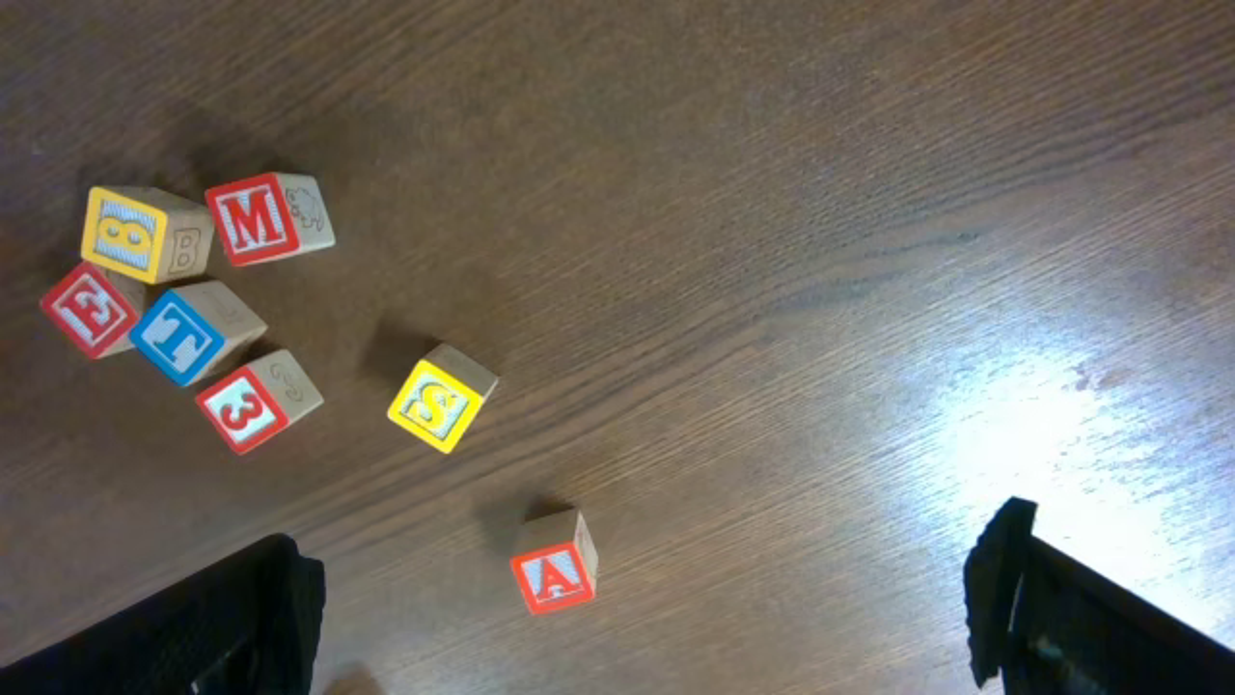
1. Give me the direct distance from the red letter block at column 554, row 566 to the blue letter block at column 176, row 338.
Straight line: 183 mm.
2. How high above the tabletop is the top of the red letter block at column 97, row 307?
It reaches 31 mm.
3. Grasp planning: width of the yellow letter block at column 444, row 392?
Maybe 30 mm.
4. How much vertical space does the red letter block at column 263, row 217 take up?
Its top is 31 mm up.
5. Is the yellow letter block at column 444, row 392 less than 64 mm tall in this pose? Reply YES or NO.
YES.
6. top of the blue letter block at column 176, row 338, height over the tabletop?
It reaches 31 mm.
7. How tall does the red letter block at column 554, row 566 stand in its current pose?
It's 31 mm tall.
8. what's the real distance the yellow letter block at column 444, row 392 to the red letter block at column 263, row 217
The distance is about 97 mm.
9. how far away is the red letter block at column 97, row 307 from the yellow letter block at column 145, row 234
~39 mm
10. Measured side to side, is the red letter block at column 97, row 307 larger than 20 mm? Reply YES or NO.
YES.
